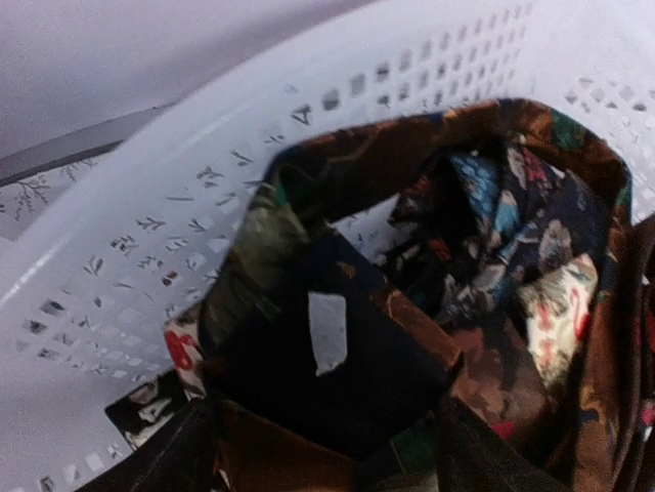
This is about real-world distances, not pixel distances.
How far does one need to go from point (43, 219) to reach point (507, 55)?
0.650 feet

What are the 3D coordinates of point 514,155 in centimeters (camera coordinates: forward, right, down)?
(14.2, 8.8, -4.0)

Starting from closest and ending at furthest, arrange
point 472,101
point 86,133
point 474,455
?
point 474,455 → point 472,101 → point 86,133

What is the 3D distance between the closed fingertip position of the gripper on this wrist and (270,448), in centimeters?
2.1

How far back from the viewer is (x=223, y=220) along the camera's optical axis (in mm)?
109

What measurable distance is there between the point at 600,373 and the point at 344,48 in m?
0.143

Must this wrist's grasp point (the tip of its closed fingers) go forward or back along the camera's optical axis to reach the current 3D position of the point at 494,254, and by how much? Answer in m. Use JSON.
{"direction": "forward", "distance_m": 0.029}

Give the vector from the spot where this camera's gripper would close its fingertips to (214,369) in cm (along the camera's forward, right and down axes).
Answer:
(0.4, -3.4, -1.3)

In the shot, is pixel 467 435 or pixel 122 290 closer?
pixel 467 435

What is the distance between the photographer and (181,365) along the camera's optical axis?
0.368ft

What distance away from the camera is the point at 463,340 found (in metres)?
0.103

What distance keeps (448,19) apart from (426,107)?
3.9 centimetres

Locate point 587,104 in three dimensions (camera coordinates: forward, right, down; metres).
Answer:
(0.146, 0.147, -0.076)

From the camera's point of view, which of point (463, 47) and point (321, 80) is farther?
point (463, 47)

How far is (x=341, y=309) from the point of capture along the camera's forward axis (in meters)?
0.093

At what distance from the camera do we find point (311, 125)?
0.103 m

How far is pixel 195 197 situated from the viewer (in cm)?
9.4

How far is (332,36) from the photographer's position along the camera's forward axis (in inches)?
3.46

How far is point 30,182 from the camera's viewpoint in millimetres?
190

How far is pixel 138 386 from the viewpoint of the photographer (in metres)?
0.132

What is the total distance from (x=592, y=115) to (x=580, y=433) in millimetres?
163

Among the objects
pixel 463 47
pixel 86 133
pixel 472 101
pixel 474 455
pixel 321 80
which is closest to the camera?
pixel 474 455

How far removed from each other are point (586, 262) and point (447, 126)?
82 millimetres

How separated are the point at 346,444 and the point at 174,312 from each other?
78mm

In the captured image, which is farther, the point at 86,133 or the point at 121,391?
the point at 86,133

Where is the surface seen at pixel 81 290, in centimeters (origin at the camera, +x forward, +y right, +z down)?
(8.6, -7.2, 1.5)

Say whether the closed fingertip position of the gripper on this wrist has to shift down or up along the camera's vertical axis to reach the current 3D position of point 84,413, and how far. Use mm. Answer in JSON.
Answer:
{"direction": "down", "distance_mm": 21}
